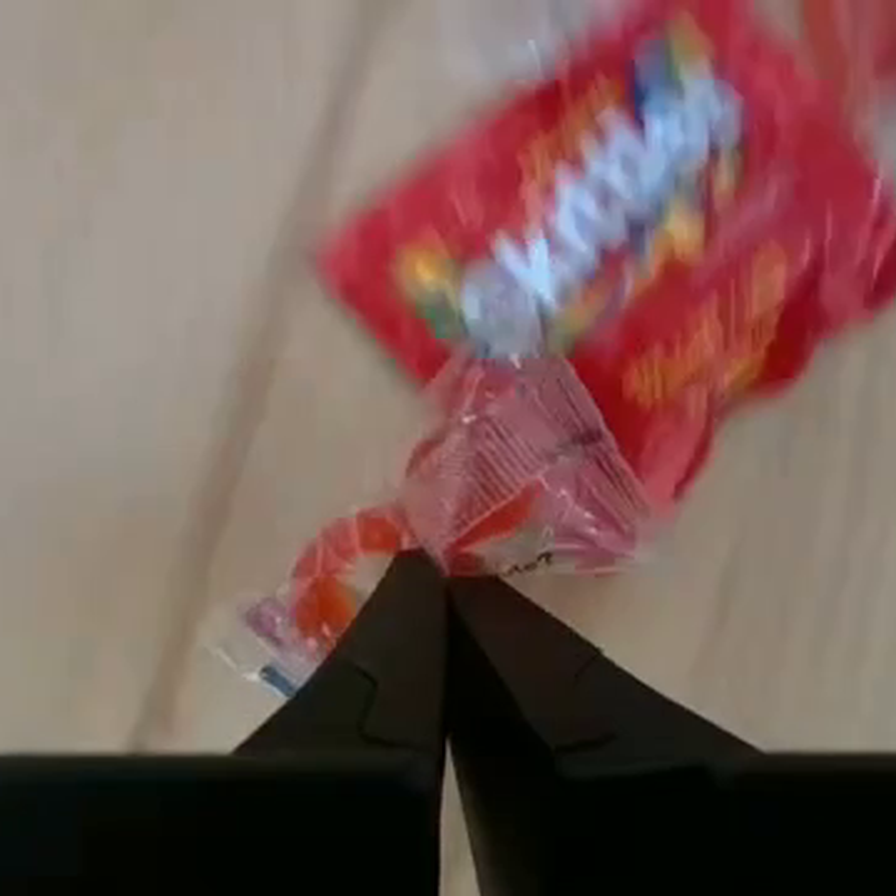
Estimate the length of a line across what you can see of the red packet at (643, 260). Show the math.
True size ≈ 6.7 cm
Opposite edges: (502, 108), (765, 390)
Size in pixels = √((765 − 502)² + (390 − 108)²) = 386 px
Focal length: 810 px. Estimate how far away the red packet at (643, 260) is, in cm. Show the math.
Distance from the camera = focal length × true size ÷ size in pixels = 810 × 6.7 ÷ 386 = 14.1 cm
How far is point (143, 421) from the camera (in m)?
0.14
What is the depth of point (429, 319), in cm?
13.5
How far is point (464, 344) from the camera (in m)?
0.13
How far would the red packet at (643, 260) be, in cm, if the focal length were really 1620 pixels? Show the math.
Distance from the camera = focal length × true size ÷ size in pixels = 1620 × 6.7 ÷ 386 = 28.1 cm
